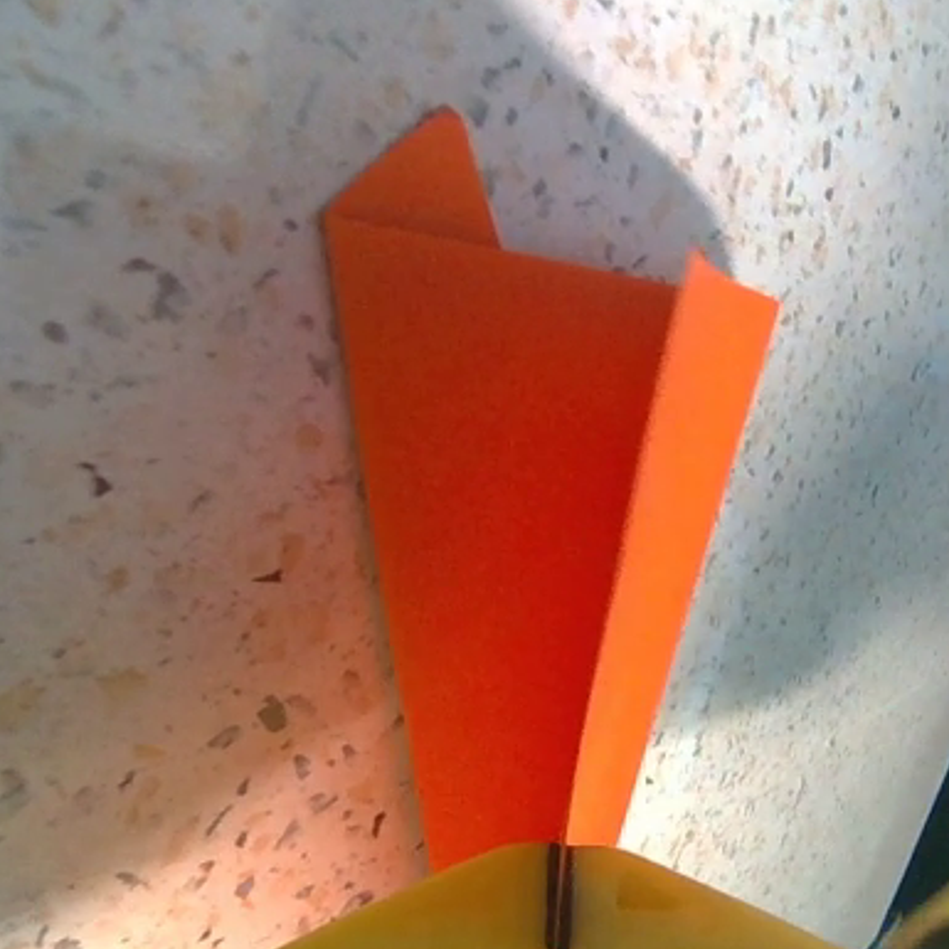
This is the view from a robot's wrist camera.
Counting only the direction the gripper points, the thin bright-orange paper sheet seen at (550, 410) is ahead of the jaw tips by 2.6 centimetres.
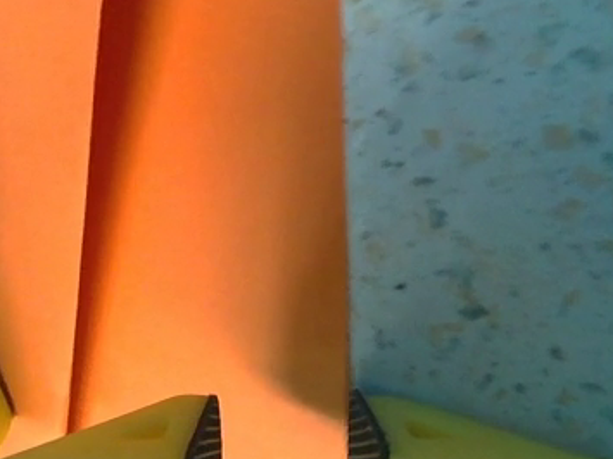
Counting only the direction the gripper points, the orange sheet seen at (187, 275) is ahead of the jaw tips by 2.1 centimetres.
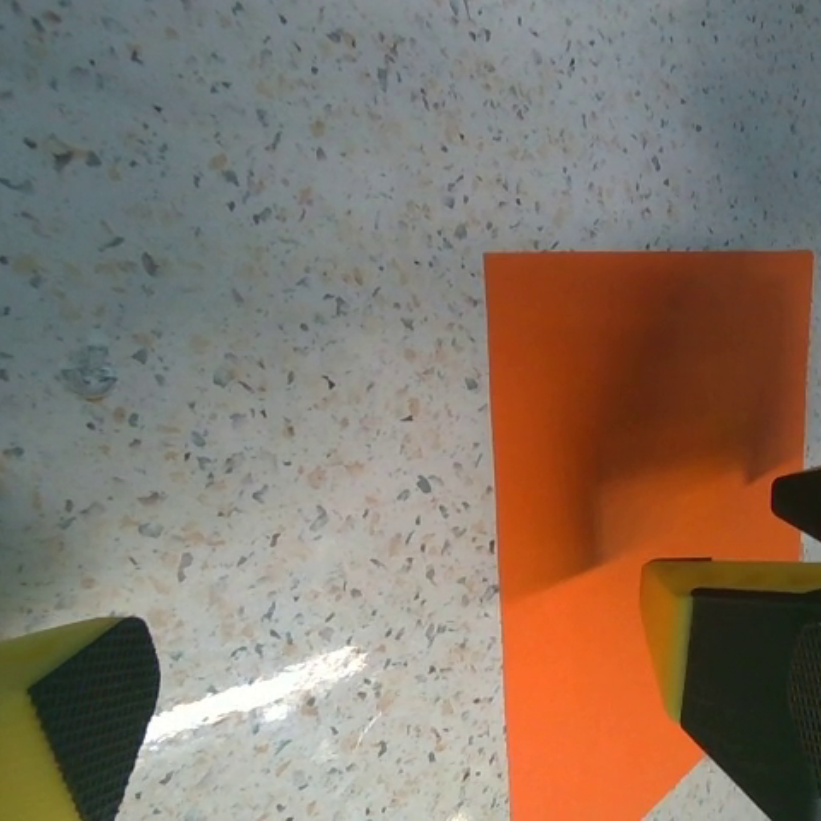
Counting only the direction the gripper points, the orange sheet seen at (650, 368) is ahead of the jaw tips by 12.7 centimetres.
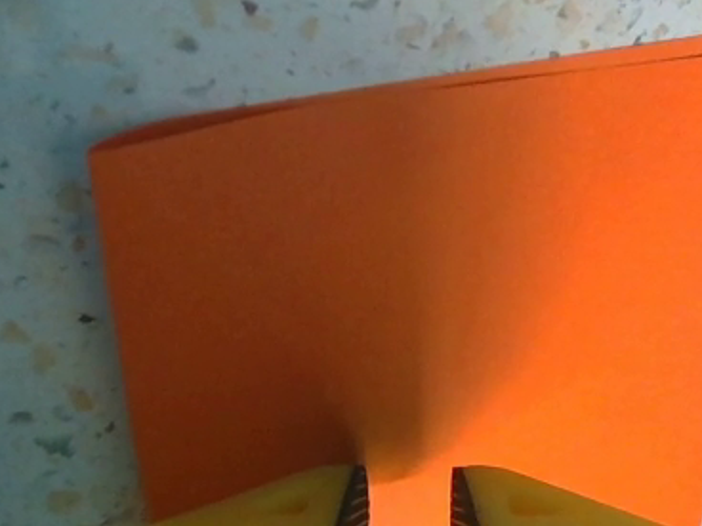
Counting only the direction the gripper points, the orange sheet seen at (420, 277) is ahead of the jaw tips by 0.5 centimetres.
